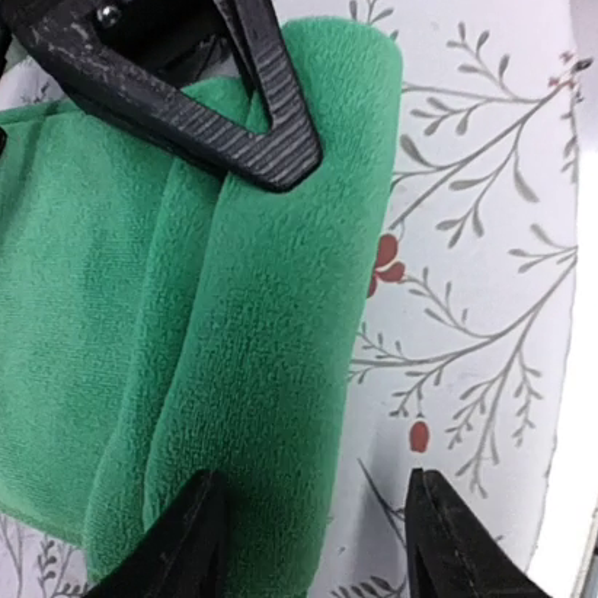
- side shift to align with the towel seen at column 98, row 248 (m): 0.07 left
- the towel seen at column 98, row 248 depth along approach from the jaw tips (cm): 7
